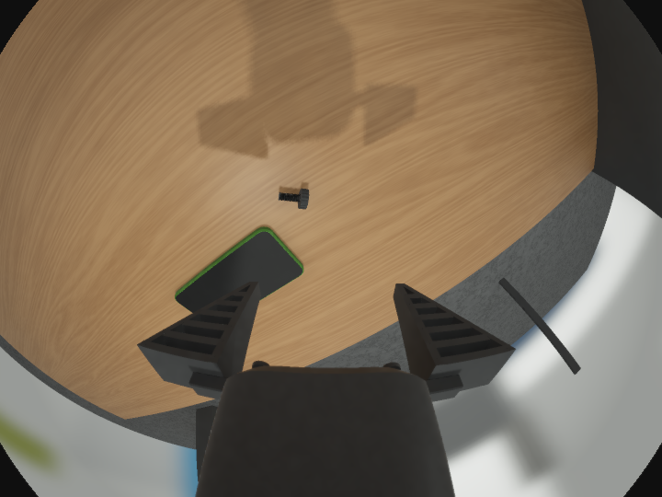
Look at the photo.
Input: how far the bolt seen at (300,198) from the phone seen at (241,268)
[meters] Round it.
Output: about 0.10 m
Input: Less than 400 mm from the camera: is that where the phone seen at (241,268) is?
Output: yes
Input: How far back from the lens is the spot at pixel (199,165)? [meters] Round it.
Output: about 0.18 m
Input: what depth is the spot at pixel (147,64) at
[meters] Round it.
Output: about 0.11 m
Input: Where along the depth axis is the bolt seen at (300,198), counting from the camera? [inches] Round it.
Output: about 8 in
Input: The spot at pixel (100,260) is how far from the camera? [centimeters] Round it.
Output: about 19 cm
